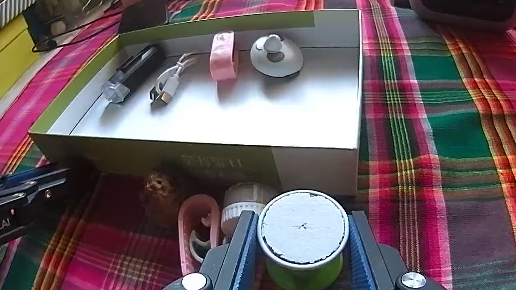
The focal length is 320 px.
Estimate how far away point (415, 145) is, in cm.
17.6
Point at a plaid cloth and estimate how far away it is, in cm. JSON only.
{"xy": [510, 155], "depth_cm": 16.2}
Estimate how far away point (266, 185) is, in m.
0.161
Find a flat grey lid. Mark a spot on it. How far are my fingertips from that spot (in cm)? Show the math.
Where the fingertips would meet: pixel (301, 228), depth ≈ 12.9 cm
Flat grey lid: pixel (303, 249), depth ≈ 10.9 cm
Ahead = object depth − fingertip depth = 10.9 − 12.9 = -2.0 cm
Right of the fingertips ≈ 0.0 cm
Down from the fingertips ≈ 0.2 cm
Straight-line distance = √(ahead² + right² + down²) = √((-2.0)² + 0.0² + 0.2²) = 2.0 cm
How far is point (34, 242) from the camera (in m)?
0.157
